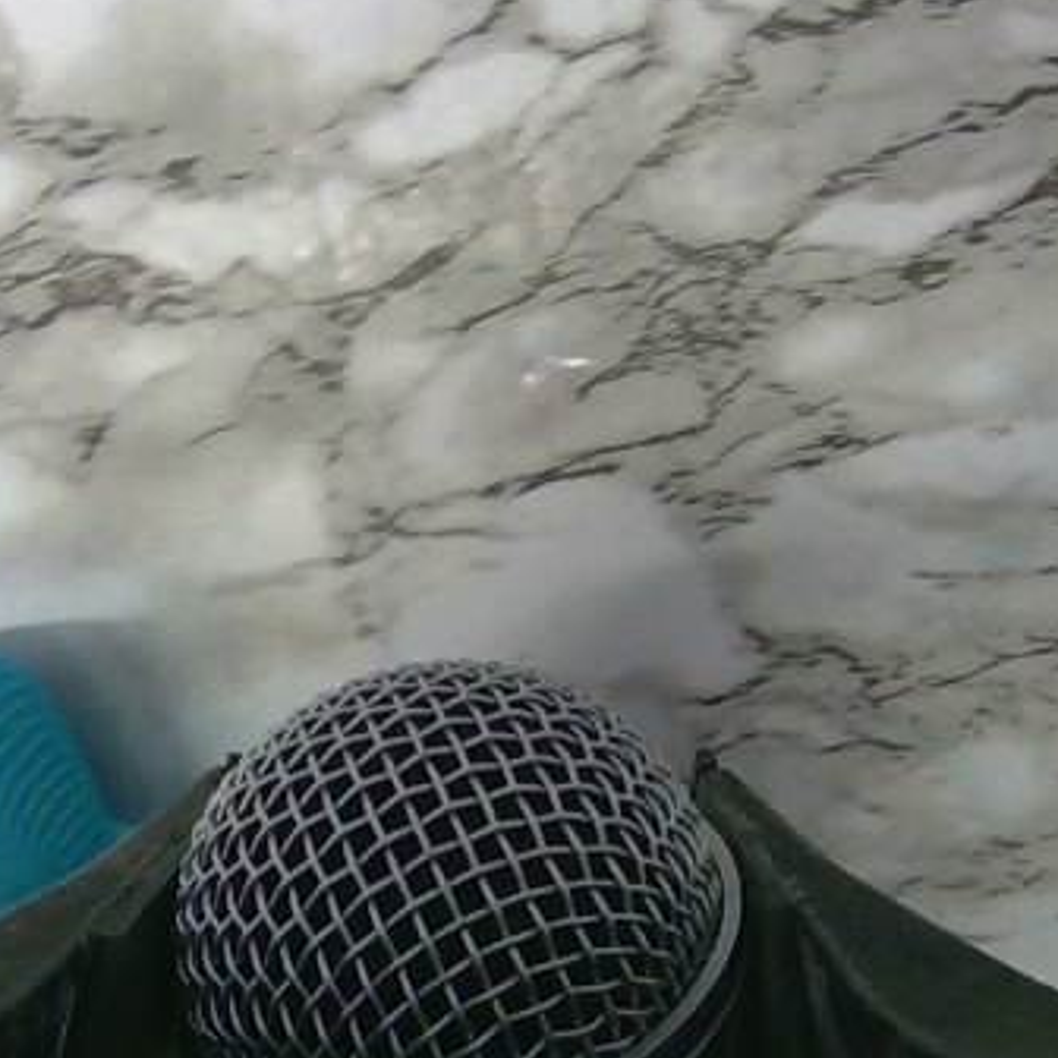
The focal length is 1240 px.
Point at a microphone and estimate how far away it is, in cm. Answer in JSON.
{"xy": [461, 908], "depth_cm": 10.1}
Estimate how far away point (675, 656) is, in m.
0.148
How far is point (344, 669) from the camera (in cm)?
16.1
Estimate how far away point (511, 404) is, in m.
0.144
